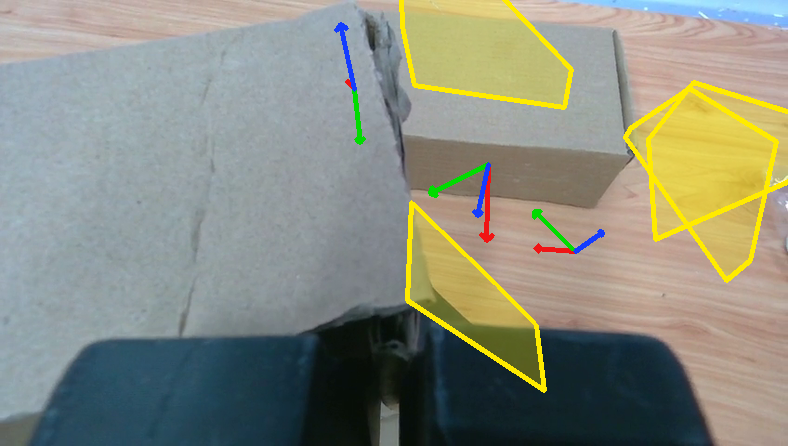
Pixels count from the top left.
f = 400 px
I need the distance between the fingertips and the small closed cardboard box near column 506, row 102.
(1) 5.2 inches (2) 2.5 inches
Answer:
(1) 5.2 inches
